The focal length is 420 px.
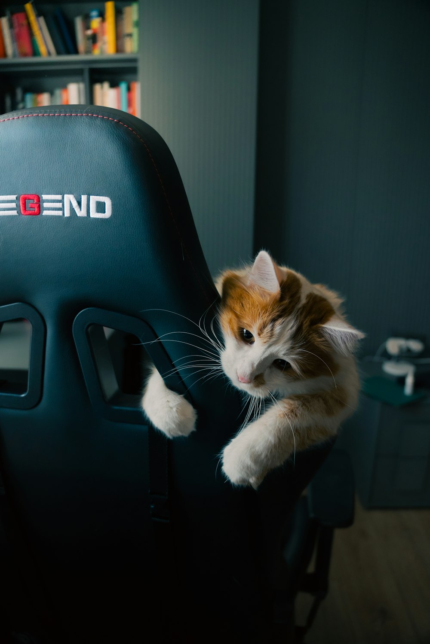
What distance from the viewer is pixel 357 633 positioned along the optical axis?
142 cm

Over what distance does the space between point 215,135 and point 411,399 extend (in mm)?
1560

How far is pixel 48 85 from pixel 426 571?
10.0 feet

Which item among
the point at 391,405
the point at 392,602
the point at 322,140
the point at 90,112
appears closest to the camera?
the point at 90,112

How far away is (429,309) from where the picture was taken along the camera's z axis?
2.38m

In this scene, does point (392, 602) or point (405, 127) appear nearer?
point (392, 602)

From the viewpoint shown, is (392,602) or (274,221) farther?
(274,221)

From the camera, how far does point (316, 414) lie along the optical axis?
0.78 metres

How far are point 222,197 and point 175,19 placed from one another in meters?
0.82

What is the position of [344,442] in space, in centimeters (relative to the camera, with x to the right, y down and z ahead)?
(71, 66, 231)

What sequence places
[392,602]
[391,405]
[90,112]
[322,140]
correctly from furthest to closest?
[322,140] → [391,405] → [392,602] → [90,112]

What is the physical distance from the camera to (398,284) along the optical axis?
7.77 feet

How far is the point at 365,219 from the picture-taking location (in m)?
2.31

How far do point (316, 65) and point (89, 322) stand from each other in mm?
2183

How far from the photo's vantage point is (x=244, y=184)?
2123 millimetres

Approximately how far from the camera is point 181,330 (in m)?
0.55

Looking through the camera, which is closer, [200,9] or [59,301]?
[59,301]

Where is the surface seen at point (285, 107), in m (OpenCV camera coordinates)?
(0.37, -1.14, 2.22)

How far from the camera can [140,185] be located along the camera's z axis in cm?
48

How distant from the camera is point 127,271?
1.69 feet

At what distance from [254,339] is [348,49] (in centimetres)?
202

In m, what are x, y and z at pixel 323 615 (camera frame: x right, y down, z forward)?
(0.38, 1.03, 1.48)

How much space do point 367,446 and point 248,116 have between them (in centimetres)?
170
